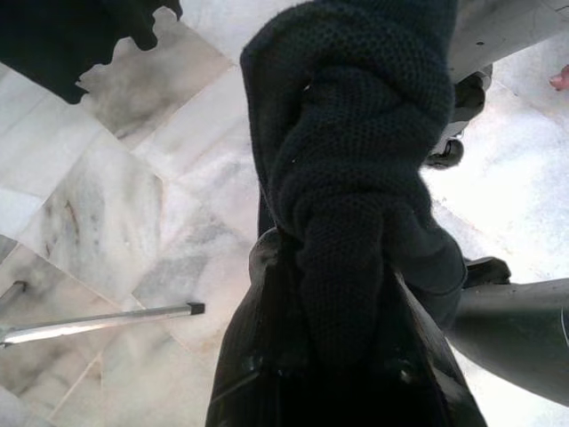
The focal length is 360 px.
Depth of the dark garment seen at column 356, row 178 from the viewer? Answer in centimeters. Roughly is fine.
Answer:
6 centimeters
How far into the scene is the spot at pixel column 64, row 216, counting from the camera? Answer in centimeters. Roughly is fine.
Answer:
89 centimeters
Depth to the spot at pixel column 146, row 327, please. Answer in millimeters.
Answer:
833 millimeters
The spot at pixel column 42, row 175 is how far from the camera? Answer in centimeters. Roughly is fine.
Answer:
91 centimeters
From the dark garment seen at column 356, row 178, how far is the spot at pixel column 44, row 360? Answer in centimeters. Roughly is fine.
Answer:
107 centimeters
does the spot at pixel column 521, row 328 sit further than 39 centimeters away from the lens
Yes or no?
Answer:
no
